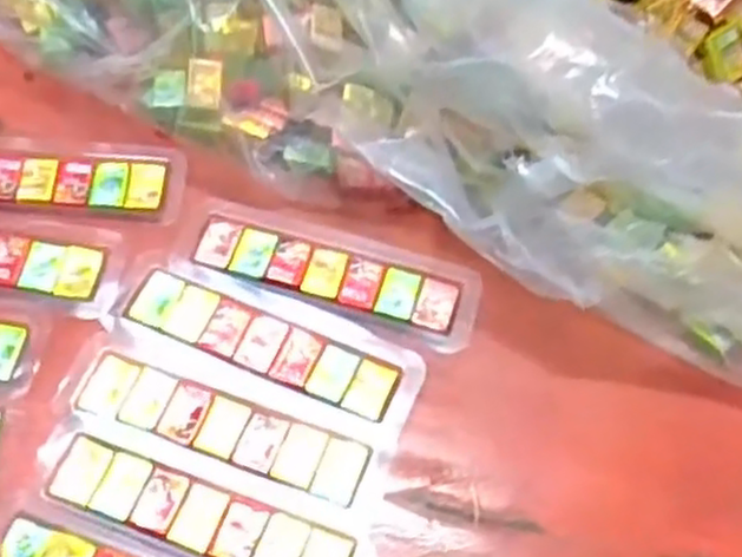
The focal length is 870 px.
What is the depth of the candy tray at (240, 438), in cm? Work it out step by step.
Edges: (86, 376), (362, 479)
Actual size ≈ 12.1 cm
Size in pixels = sqrt((362 - 86)^2 + (479 - 376)^2) = 295 px
Distance = focal length * actual size / size in pixels = 870 * 12.1 / 295 = 35.7 cm
